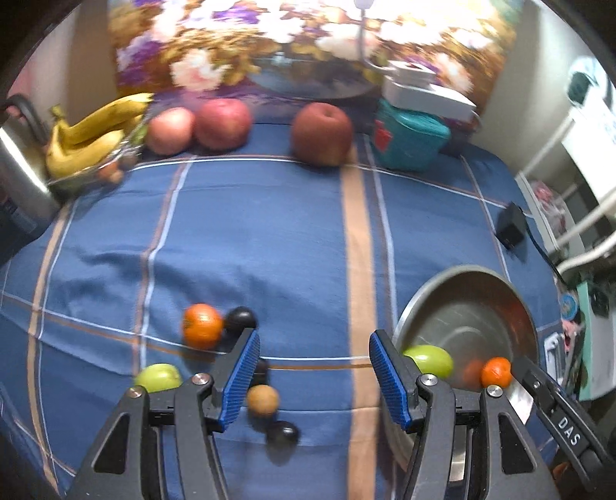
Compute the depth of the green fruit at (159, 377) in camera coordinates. approx. 0.141 m
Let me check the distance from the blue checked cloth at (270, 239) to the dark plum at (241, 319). approx. 0.086 m
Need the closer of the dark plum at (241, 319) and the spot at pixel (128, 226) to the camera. the dark plum at (241, 319)
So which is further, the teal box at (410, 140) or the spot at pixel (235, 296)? the teal box at (410, 140)
